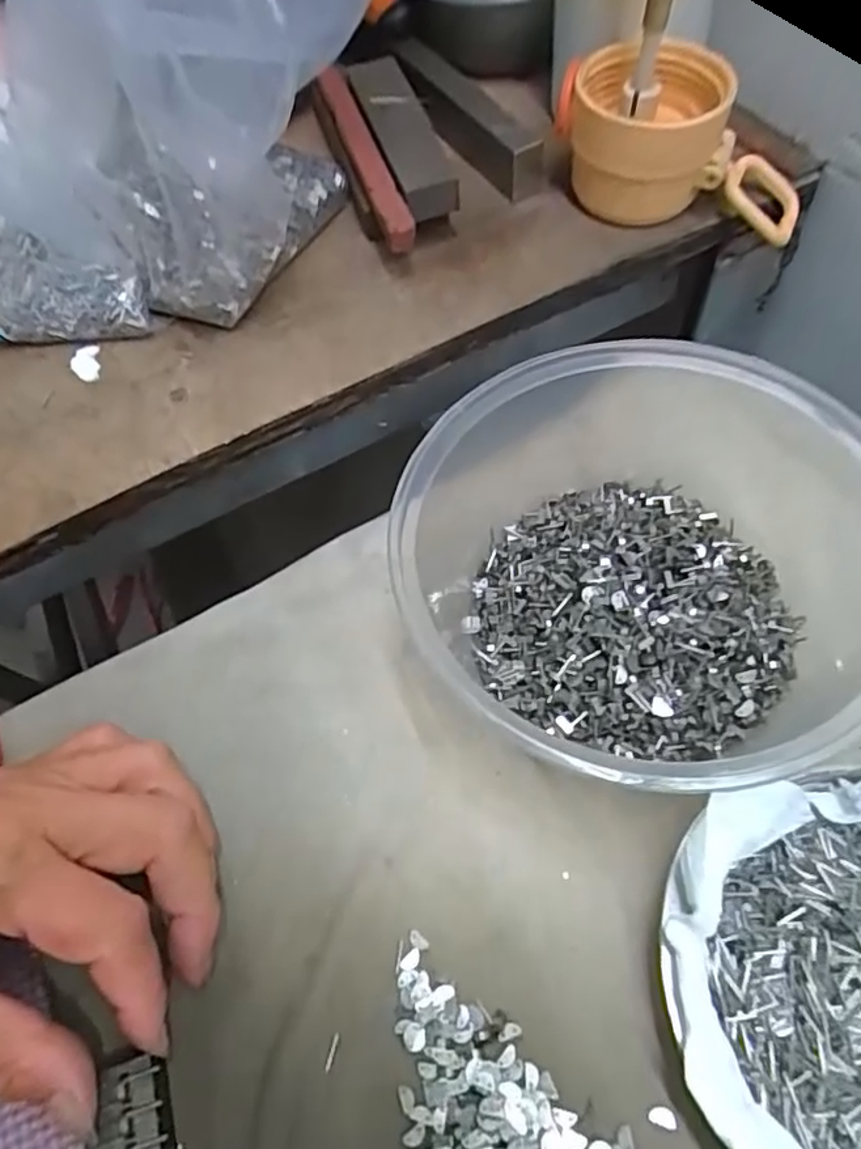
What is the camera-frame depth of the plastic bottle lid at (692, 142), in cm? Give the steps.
Edge pixels: (571, 189), (795, 191)
Real size across the line of sight: about 9.6 cm
Size in pixels = sqrt((795 - 571)^2 + (191 - 189)^2) = 224 px
Focal length: about 730 px
Depth = focal length * real size / size in pixels = 730 * 9.6 / 224 = 31.3 cm
